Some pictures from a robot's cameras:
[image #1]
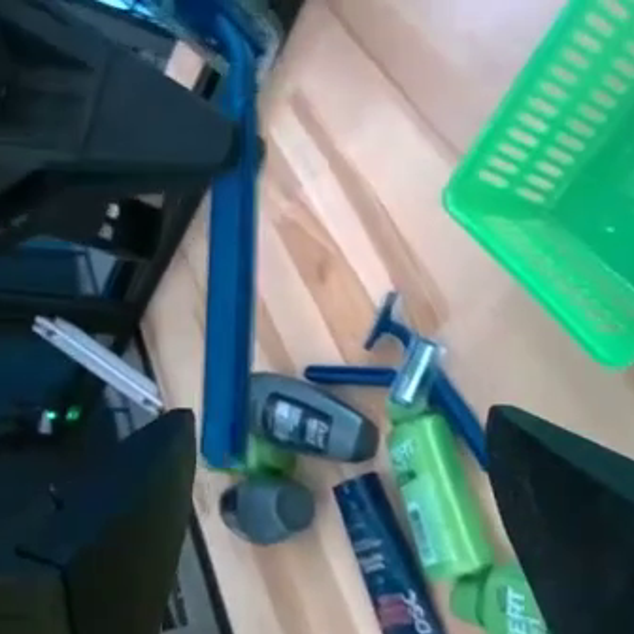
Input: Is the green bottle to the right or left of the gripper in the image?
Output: right
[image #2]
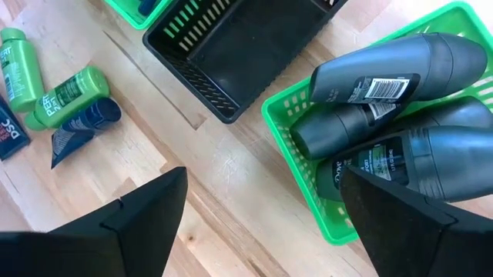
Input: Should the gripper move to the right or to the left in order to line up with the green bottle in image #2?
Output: left
